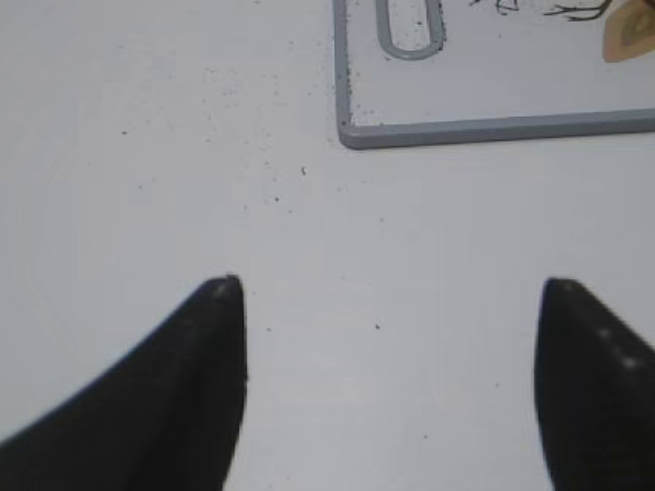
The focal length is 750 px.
Tool tip moves 150 millimeters along its heading. Still short of the grey-rimmed white plastic cutting board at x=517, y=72 afterwards? -> yes
Which way should I jog the tool to line it up with the grey-rimmed white plastic cutting board, left or right? -> right
